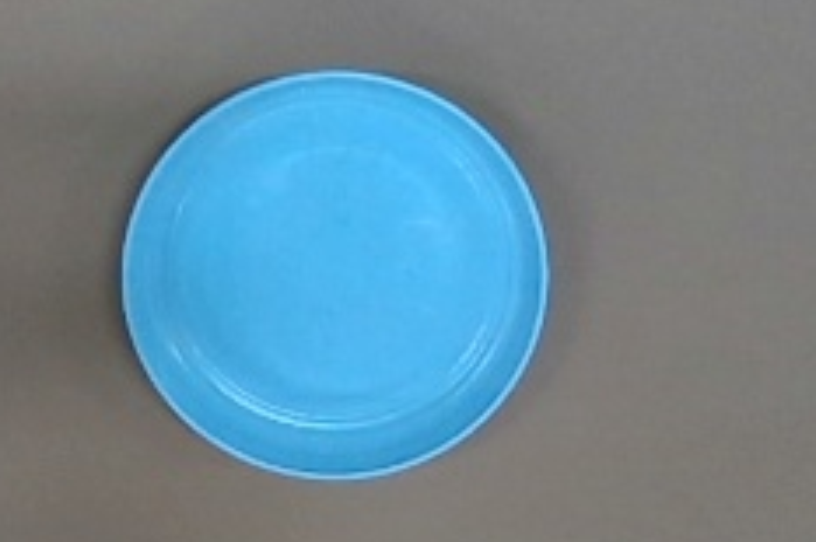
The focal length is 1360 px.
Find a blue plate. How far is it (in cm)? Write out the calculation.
Position in the image: (337, 264)
Opposite edges: (188, 422), (482, 127)
Size in the image = sqrt((482 - 188)^2 + (422 - 127)^2) = 416 px
True size ≈ 19.8 cm
Depth = focal length * true size / size in the image = 1360 * 19.8 / 416 = 64.7 cm
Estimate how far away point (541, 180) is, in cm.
64.4
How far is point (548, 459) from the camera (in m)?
0.671
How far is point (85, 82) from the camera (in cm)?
64.0
